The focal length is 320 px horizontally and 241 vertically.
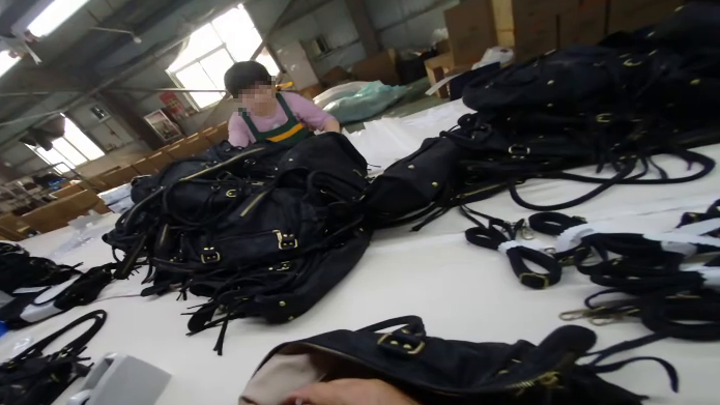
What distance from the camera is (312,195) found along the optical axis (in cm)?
68.6

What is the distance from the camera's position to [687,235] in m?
0.45

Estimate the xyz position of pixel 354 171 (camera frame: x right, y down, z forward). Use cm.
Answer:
(-2.2, -10.8, 92.3)

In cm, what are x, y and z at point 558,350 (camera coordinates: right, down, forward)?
(13.8, 14.0, 24.7)

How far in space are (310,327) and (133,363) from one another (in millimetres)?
284

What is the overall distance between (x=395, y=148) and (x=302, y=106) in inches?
26.44

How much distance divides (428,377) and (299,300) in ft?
0.92

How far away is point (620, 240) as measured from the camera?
0.47 metres

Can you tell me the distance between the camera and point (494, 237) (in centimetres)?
56.9

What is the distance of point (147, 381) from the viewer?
403 millimetres

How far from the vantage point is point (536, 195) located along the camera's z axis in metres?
0.66

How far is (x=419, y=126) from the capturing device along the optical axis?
1.39 m

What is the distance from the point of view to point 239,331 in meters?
0.51

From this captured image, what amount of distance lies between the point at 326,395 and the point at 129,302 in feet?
2.58

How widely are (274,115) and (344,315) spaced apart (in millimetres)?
1358

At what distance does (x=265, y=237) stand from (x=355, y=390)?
445 millimetres

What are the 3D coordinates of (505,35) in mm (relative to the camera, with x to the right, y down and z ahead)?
(1394, -2214, 4077)

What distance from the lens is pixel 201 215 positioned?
2.039ft
